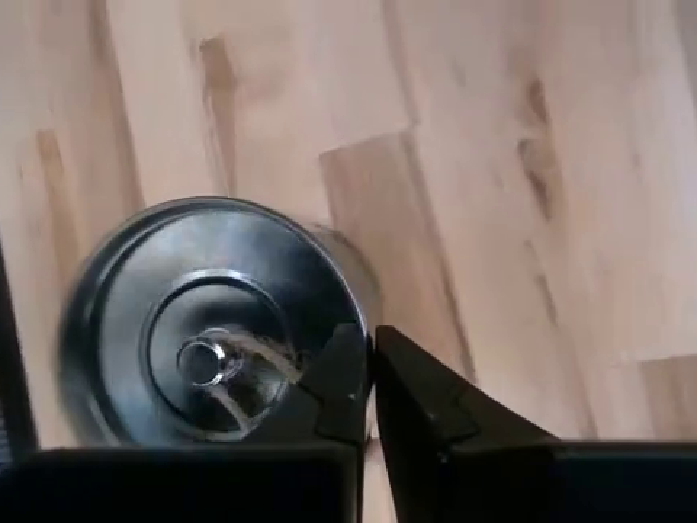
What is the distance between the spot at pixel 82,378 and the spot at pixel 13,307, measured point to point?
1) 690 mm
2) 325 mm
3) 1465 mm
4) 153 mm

4) 153 mm

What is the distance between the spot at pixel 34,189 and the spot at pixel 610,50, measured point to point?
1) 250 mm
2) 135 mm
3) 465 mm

1) 250 mm

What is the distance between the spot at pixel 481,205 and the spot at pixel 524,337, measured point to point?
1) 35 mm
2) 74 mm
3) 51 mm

3) 51 mm

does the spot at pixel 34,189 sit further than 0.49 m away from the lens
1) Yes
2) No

2) No

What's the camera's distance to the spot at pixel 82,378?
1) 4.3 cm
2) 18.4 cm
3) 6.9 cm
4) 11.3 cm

4) 11.3 cm

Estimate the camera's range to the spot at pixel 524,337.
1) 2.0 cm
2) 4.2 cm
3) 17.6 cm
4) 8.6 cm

3) 17.6 cm

